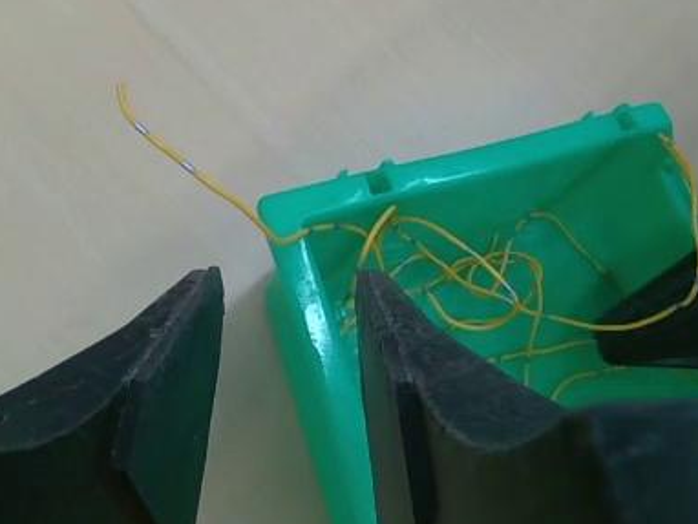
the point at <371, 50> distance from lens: 30.9 cm
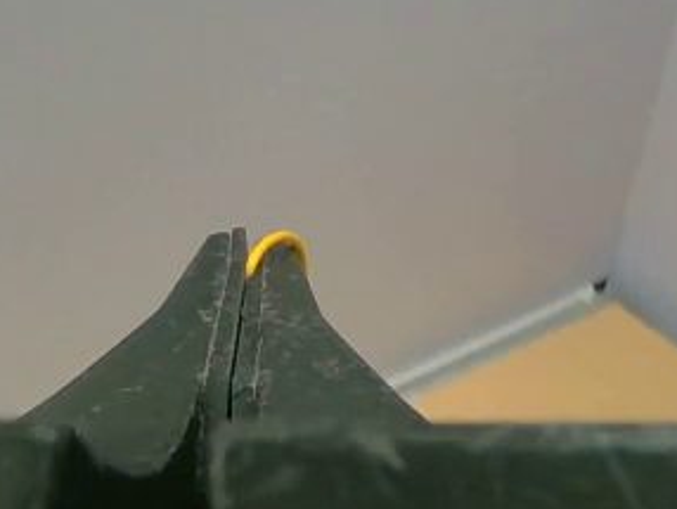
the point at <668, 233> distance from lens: 97.7 cm
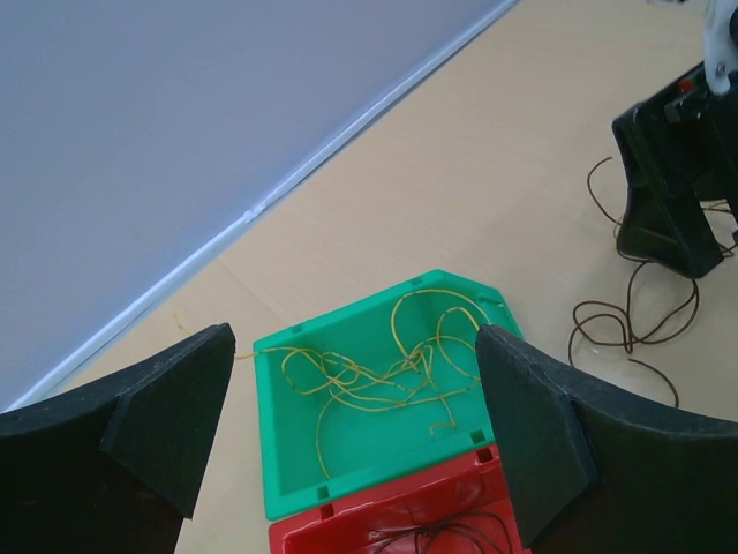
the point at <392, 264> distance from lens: 42.4 cm
